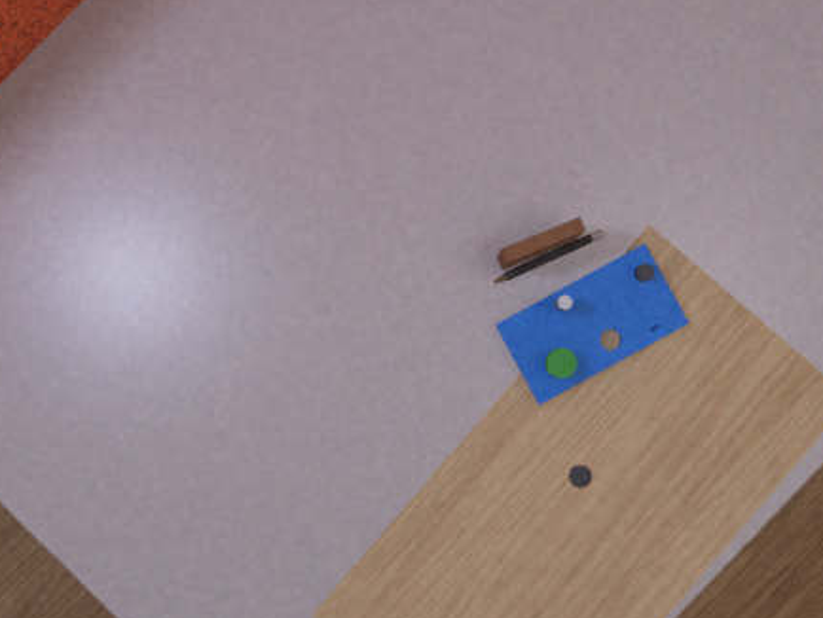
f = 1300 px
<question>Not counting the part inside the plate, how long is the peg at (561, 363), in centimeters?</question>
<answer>2.3</answer>
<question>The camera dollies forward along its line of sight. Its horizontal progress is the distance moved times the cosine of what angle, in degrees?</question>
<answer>87</answer>
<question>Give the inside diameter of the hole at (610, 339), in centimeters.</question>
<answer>2.0</answer>
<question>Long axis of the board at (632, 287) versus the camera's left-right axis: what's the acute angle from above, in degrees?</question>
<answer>29</answer>
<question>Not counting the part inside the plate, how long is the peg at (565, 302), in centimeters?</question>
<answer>4.6</answer>
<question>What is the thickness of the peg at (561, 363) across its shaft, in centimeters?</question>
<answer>2.7</answer>
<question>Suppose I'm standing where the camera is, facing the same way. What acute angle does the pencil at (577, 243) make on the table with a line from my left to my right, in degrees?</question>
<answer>24</answer>
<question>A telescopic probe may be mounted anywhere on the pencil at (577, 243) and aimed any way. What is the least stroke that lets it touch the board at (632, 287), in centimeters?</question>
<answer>2.3</answer>
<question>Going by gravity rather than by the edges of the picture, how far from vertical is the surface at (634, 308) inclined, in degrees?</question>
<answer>90</answer>
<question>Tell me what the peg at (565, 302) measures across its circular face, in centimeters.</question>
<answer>1.3</answer>
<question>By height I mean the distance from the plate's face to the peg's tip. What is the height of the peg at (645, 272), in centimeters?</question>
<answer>1.7</answer>
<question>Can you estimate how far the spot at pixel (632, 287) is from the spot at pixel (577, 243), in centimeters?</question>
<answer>6.4</answer>
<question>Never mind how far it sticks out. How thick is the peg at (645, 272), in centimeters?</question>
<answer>1.6</answer>
